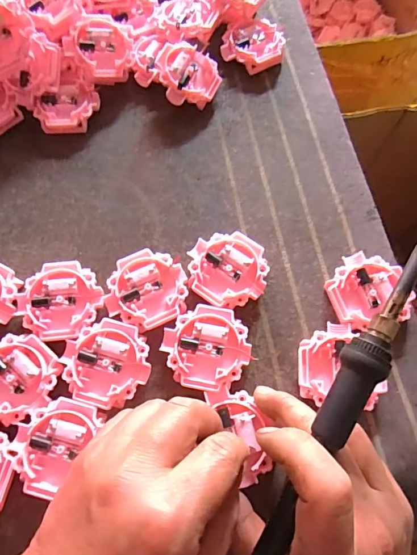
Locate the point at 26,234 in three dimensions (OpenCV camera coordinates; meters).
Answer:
(-0.134, -0.032, 0.290)

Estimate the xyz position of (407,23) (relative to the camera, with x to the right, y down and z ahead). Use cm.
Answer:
(40.9, -52.2, 80.9)

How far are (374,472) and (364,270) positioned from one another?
4.94 inches

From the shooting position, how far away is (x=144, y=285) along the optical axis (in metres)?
0.262

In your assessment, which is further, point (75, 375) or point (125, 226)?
point (125, 226)

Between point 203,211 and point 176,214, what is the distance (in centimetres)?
2.0

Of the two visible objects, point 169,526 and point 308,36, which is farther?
point 308,36

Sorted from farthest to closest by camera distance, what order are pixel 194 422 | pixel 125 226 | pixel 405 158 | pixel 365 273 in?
pixel 405 158 → pixel 125 226 → pixel 365 273 → pixel 194 422

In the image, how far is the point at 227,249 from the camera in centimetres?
27.0

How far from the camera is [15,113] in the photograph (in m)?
0.323

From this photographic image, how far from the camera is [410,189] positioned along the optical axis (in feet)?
2.695

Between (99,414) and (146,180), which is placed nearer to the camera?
(99,414)

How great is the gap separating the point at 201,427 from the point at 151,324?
8.0 cm

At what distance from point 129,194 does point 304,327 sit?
0.534 ft

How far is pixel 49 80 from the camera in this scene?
311mm

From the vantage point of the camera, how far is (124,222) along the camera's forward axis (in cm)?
29.4

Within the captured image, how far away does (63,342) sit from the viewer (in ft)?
0.836

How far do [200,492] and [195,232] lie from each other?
17.7 centimetres

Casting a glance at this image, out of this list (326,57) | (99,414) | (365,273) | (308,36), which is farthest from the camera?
(326,57)

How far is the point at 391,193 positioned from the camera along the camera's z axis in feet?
2.800

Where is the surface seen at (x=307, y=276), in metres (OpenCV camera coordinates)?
(0.070, -0.001, 0.279)

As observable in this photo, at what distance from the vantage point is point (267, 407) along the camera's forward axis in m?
0.221

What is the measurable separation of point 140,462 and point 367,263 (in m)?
0.191
